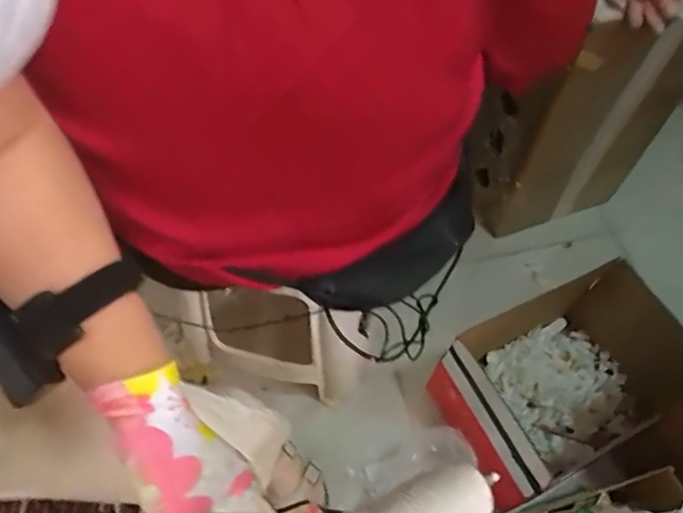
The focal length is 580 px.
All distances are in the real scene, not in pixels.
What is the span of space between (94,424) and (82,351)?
0.169m

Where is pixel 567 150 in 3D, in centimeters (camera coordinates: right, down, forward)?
(55.6, -26.1, 141.7)

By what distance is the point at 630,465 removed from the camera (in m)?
0.961

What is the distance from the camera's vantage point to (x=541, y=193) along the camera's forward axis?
160.5 cm

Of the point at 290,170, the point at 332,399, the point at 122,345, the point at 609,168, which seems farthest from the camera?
the point at 609,168

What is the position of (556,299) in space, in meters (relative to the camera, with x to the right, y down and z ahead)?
(0.428, 0.085, 1.151)

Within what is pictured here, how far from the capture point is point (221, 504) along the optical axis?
13.66 inches

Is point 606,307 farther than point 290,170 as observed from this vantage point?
Yes

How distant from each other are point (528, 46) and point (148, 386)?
55.7 cm

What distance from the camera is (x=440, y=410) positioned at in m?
1.117

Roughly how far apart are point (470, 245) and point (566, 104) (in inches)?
15.64

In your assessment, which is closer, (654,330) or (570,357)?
(654,330)

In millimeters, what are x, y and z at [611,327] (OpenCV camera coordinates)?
(546, 144, 1169)

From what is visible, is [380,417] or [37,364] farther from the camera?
[380,417]

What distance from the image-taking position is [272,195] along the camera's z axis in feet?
1.491

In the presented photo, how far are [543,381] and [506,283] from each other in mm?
312

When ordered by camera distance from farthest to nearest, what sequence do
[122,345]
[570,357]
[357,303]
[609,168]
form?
[609,168]
[570,357]
[357,303]
[122,345]

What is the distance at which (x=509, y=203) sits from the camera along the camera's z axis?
1724 millimetres

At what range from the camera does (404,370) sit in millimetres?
1182

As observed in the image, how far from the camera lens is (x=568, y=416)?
3.663 ft

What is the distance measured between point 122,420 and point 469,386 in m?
0.800

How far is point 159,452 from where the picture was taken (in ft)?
1.090

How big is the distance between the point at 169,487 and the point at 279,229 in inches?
8.83
